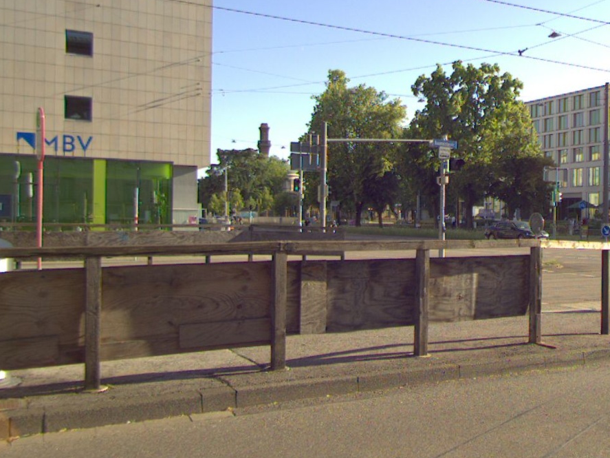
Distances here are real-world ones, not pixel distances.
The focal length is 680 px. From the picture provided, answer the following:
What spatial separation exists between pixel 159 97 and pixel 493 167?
98.6 ft

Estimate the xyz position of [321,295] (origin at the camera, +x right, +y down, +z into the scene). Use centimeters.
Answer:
(17, 56, 608)

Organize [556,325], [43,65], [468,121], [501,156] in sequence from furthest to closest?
[468,121], [501,156], [43,65], [556,325]

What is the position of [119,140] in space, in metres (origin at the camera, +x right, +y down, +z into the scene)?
(-9.82, -4.61, 38.84)

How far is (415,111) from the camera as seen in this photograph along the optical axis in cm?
7123

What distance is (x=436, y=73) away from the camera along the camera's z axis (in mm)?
64081

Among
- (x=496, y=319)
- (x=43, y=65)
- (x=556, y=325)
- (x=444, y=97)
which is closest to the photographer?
(x=556, y=325)

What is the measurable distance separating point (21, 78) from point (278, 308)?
35.1m

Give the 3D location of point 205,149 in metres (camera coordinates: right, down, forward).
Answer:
(-5.55, -4.45, 40.47)

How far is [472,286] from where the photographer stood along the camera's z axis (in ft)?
21.9

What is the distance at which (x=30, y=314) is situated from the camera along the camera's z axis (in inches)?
209

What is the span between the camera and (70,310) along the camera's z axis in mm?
5384

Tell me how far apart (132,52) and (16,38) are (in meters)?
5.45

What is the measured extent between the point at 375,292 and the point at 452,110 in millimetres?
60688

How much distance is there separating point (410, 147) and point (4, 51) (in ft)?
134

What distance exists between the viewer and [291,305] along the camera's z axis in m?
6.00

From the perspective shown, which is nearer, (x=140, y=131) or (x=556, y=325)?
(x=556, y=325)

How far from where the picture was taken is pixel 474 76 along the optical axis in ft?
211

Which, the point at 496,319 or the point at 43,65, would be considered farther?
the point at 43,65

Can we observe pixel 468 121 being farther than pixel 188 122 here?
Yes

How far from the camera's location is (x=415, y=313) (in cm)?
640

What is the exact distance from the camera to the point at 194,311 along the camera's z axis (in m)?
5.68

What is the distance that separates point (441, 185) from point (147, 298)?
6630cm
